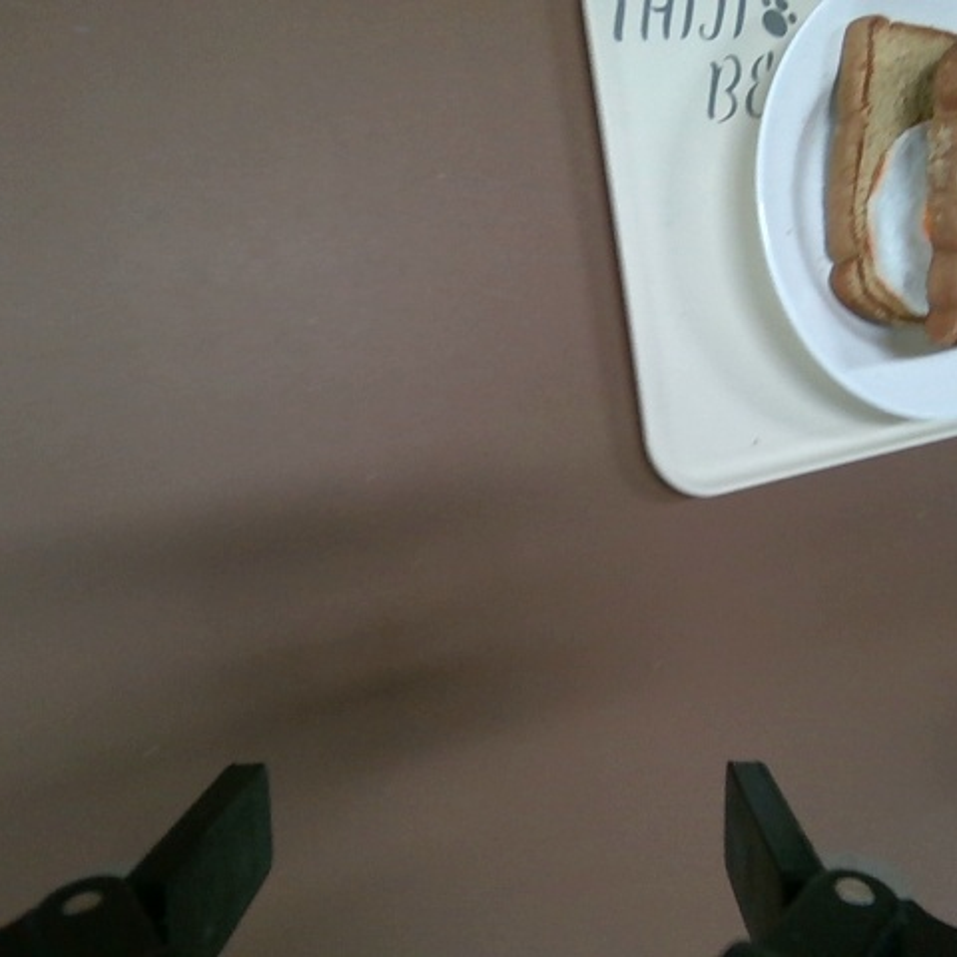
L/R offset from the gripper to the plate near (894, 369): Right 19.8 centimetres
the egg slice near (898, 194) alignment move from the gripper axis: Right 18.0 centimetres; up 18.6 centimetres
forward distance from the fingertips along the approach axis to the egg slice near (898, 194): 22.7 centimetres
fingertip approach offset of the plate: 26.5 centimetres
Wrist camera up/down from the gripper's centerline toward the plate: Up
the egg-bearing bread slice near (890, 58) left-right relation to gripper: Right
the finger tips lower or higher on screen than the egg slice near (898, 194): Lower
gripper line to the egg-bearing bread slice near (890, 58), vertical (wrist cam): Up 24.4 centimetres
